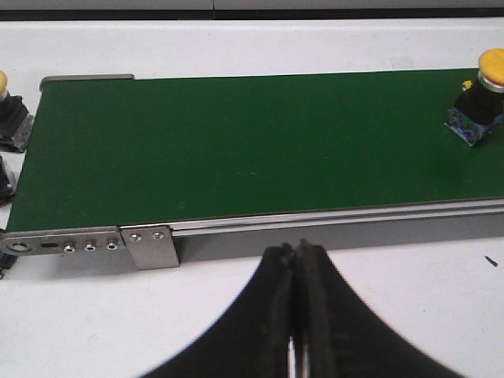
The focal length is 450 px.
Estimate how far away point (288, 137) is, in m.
0.377
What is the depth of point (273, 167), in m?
0.357
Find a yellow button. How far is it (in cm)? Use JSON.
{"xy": [503, 67], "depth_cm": 33.2}
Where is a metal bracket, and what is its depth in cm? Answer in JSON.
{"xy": [149, 243], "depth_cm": 33.4}
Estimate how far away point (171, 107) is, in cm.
38.6
